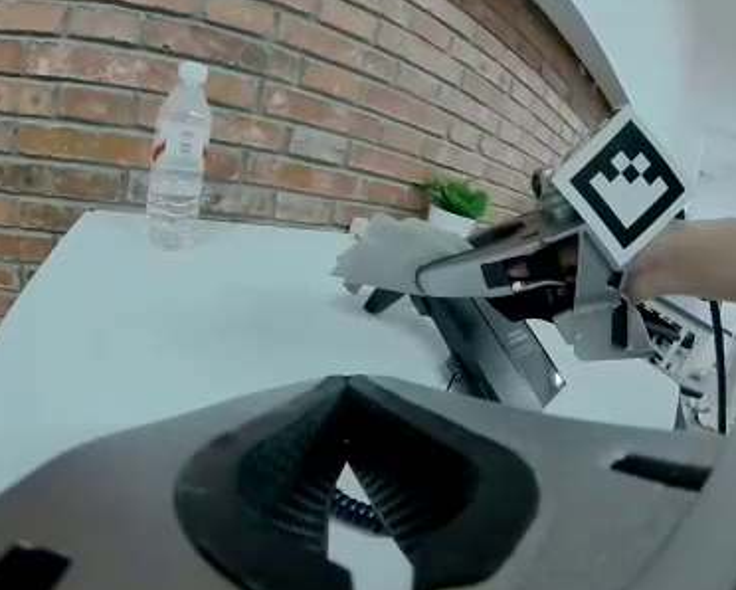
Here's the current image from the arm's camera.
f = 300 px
Looking at the spot at pixel (570, 98) and the phone at pixel (505, 351), the one further back is the spot at pixel (570, 98).
In this image, the depth of the cloth at pixel (386, 260) is roughly 0.256m.
The camera sees the spot at pixel (446, 222) at a depth of 0.625m.
In this photo, of the spot at pixel (527, 125) and the spot at pixel (194, 294), the one closer to the camera is the spot at pixel (194, 294).
Given the spot at pixel (133, 365) and the spot at pixel (80, 159), the farther one from the lens is the spot at pixel (80, 159).
The camera depth at the spot at pixel (240, 299) is 0.301m.
